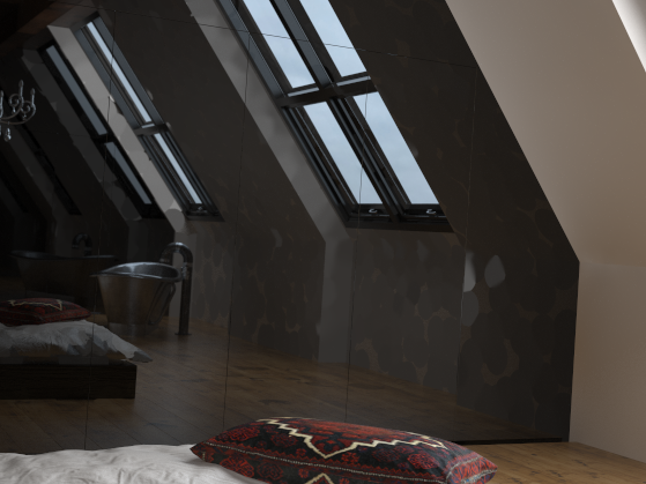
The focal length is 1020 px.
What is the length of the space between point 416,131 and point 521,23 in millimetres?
754

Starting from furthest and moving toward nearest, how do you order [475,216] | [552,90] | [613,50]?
1. [475,216]
2. [552,90]
3. [613,50]

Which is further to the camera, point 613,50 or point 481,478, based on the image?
point 613,50

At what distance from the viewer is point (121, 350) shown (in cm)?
463

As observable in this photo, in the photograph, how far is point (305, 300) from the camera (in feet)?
16.6

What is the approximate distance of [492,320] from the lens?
5.58 metres

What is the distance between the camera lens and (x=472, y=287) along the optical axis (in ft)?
18.1

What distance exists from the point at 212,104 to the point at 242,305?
966mm

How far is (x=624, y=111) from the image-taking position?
4828mm

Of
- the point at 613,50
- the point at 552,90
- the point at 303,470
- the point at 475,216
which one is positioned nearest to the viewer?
the point at 303,470

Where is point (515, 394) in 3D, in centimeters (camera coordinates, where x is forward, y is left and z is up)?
(567, -105, -83)

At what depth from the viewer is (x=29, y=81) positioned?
4394mm

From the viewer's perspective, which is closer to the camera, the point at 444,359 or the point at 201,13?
the point at 201,13

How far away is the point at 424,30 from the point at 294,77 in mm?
807

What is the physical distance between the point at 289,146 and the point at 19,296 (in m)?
1.47

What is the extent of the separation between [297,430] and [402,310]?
2591mm

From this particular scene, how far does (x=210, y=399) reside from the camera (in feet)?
15.9

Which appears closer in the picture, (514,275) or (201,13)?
(201,13)

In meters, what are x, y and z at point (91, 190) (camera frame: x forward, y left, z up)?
(4.54, 1.03, 0.23)

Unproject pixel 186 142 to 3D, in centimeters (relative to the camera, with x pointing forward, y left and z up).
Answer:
(474, 64, 46)

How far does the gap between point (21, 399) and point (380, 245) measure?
192cm

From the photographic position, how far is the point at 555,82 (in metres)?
5.09

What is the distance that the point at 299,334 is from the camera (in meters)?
5.04
